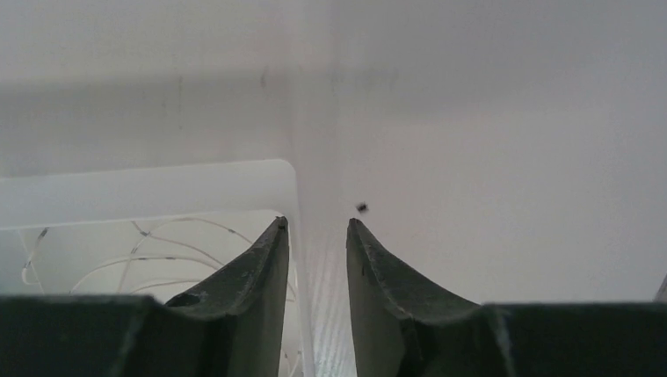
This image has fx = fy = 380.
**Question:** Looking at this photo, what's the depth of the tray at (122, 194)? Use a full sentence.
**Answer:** From the viewpoint of this photo, the tray at (122, 194) is 190 millimeters away.

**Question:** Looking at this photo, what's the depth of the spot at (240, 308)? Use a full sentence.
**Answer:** From the viewpoint of this photo, the spot at (240, 308) is 64 millimeters away.

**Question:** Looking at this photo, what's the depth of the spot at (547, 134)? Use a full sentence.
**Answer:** From the viewpoint of this photo, the spot at (547, 134) is 197 millimeters away.

